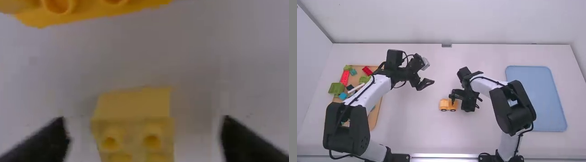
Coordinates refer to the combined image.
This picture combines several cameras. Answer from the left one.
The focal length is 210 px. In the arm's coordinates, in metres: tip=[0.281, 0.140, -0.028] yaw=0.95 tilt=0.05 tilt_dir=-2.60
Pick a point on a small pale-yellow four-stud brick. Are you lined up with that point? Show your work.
Small pale-yellow four-stud brick: at (134, 135)
Going straight down, the gripper lands at: (144, 128)
Offset right in the image ≈ -0.004 m
Offset up in the image ≈ 0.007 m (measured in the arm's xy plane; from this camera angle, the point appears below the landing spot)
Image right, in the arm's axes = (cos(yaw), sin(yaw)) = (cos(0.95), sin(0.95)) = (0.582, 0.813)
Image up, in the arm's axes = (-sin(yaw), cos(yaw)) = (-0.813, 0.582)
Move = offset right * image right + offset up * image up = -0.004 * (0.582, 0.813) + 0.007 * (-0.813, 0.582) = (-0.008, 0.001) m
New position = tip + move = (0.281, 0.140) + (-0.008, 0.001) = (0.273, 0.141) m
Distance to move = sqrt((-0.008)^2 + 0.001^2) = 0.008 m
Lined up (within 0.02 m)? 0.008 < 0.02, so yes
